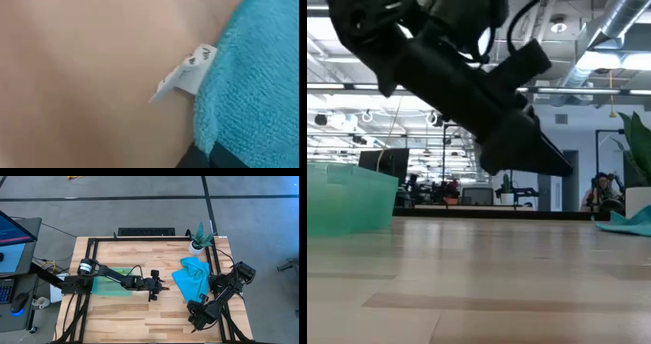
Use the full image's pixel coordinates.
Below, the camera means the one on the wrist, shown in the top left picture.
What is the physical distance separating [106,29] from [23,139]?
0.172 ft

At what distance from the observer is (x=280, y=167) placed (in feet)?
0.34

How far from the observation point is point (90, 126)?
10.2 cm

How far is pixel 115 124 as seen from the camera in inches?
4.04

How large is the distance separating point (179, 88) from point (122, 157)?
37 mm

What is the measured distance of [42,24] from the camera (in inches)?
4.00

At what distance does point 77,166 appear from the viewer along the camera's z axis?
0.333 feet

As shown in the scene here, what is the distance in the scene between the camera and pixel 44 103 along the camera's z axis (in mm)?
101

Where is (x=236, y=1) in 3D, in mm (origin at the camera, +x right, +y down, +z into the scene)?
(36, -34, 107)

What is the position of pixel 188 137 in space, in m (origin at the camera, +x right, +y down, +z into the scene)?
(0.016, 0.022, 0.105)

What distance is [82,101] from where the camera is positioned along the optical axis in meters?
0.10

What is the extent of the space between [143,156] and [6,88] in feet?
0.19

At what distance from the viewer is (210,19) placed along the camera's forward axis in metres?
0.11

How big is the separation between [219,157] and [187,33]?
5.1 centimetres

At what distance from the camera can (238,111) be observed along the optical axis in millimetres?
104

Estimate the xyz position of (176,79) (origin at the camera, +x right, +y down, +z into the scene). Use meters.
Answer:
(0.011, -0.001, 0.104)

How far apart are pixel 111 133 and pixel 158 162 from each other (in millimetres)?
22
